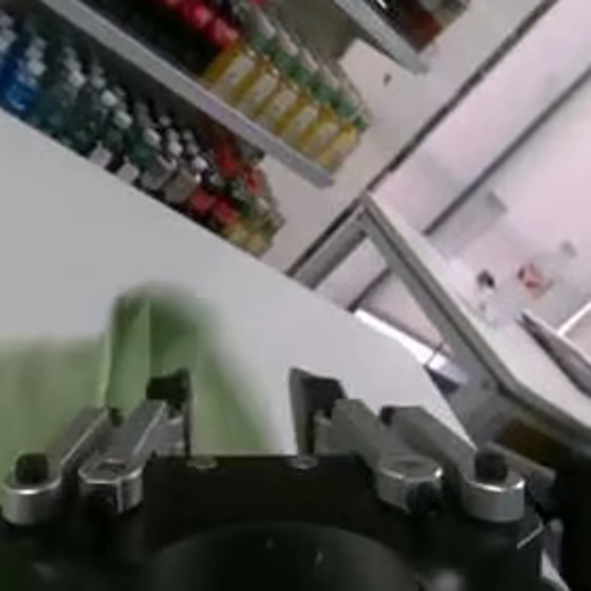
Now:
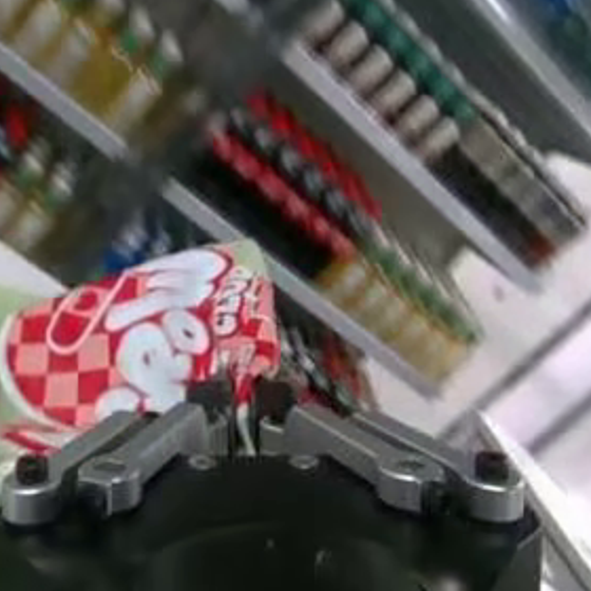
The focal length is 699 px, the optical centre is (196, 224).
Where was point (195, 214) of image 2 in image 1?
[64, 9]
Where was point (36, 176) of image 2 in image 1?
out of view
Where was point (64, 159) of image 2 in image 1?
out of view
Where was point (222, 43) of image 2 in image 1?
out of view
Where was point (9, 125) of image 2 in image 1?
out of view
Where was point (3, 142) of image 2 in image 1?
out of view
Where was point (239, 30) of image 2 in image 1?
out of view
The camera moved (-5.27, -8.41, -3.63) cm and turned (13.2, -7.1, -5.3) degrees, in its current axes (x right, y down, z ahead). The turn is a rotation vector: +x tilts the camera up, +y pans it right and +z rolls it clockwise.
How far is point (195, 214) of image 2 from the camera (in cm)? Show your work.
Same point in image 1: (64, 9)
Lens distortion: small
With the camera's turn undone = (64, 9) rotated by (-13.2, 7.1, 5.3) degrees = (168, 171)
Parallax in y = 171 - 214 = -43 px
Pixels from centre = 171 - 224 = -53 px
Depth = (focal length * move down - pixels from centre * move ahead) / parallax = (699 * (-8.41) - (-53) * (-3.63)) / (-43) = (-5878.59 - 192.39) / (-43) = -6070.98 / (-43) = 141.2 cm
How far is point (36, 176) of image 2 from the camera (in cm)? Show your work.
Same point in image 1: out of view, so can't triangulate
Estimated depth: about 140.6 cm
